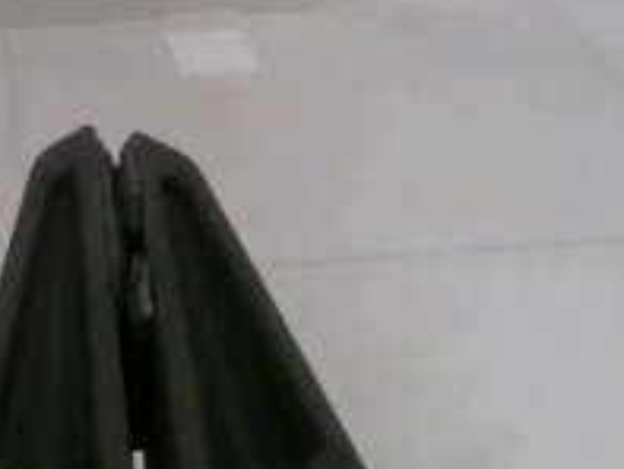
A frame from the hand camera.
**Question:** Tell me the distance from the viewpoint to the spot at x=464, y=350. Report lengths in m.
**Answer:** ~1.00 metres

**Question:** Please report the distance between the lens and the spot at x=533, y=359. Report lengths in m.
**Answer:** ~1.00 metres

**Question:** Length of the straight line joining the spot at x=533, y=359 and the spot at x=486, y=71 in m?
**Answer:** ~0.45 metres

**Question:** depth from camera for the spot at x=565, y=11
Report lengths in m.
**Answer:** ~1.45 metres

